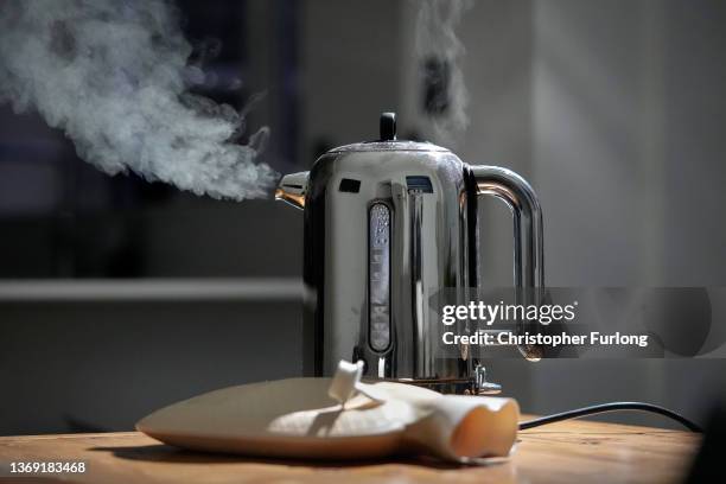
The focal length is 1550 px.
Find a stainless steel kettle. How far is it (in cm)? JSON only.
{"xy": [399, 255], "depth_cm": 139.0}
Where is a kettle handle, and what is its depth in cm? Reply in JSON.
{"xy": [522, 236], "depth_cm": 147.9}
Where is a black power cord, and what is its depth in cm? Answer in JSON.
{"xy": [610, 409], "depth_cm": 138.6}
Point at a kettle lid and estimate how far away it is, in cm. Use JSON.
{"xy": [389, 140], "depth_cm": 146.7}
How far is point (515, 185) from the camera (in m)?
1.477
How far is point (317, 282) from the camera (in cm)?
141.2
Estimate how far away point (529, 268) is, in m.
1.471
